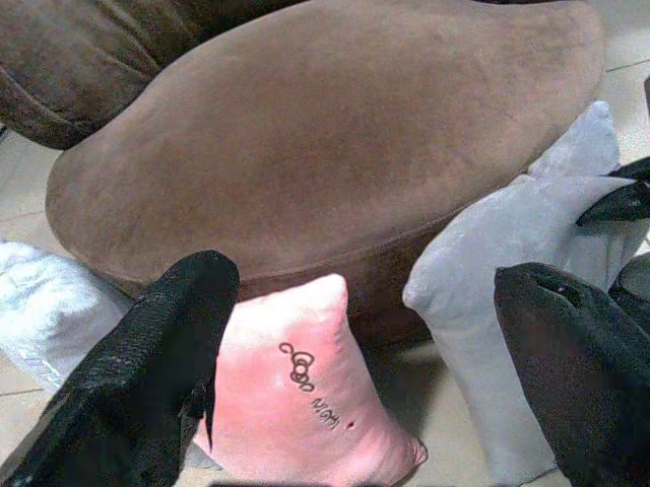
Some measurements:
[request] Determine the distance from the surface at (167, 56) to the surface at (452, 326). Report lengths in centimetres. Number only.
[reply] 65.9
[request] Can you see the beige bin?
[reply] no
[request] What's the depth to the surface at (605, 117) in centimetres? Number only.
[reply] 38.5
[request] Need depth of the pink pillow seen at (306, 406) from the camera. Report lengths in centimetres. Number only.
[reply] 41.3
